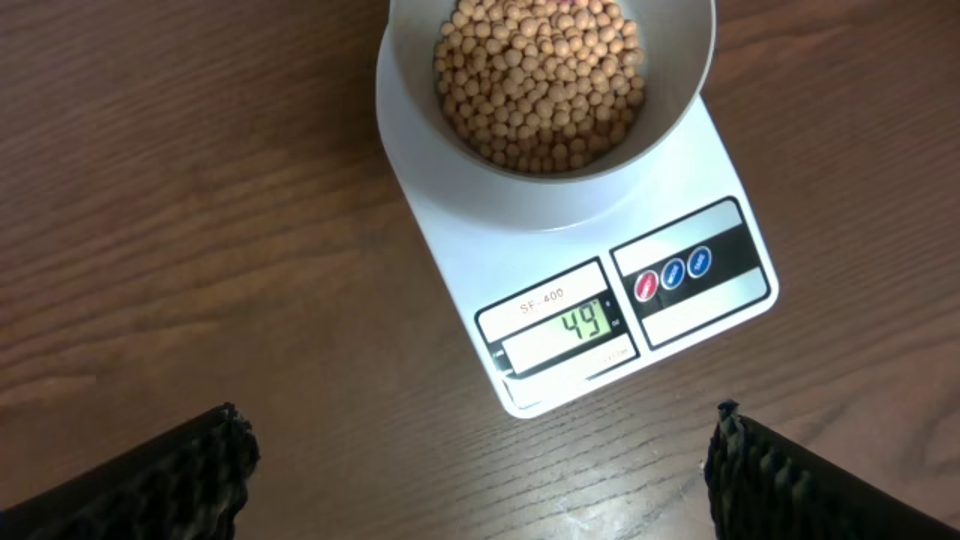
Input: Is the fingertip distance to the scale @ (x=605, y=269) shorter than 20 centimetres?
Output: Yes
